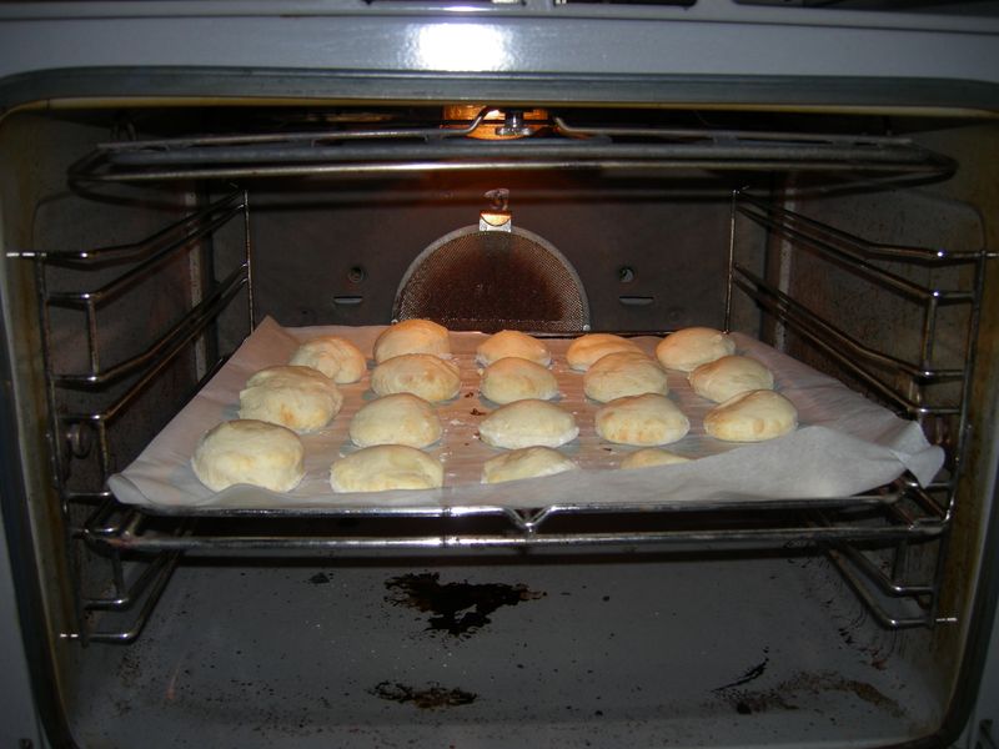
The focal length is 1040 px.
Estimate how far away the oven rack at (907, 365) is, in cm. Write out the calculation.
Opposite edges: (932, 212), (882, 628)
True size ≈ 30.4 cm
Size in pixels = √((932 - 882)² + (628 - 212)²) = 419 px
Distance = focal length · true size / size in pixels = 1040 · 30.4 / 419 = 75.5 cm
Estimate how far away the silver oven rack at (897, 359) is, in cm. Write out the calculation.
Opposite edges: (931, 211), (883, 629)
True size ≈ 30.5 cm
Size in pixels = √((931 - 883)² + (629 - 211)²) = 421 px
Distance = focal length · true size / size in pixels = 1040 · 30.5 / 421 = 75.3 cm
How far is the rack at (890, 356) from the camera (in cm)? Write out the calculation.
Opposite edges: (923, 212), (893, 631)
True size ≈ 30.5 cm
Size in pixels = √((923 - 893)² + (631 - 212)²) = 420 px
Distance = focal length · true size / size in pixels = 1040 · 30.5 / 420 = 75.5 cm
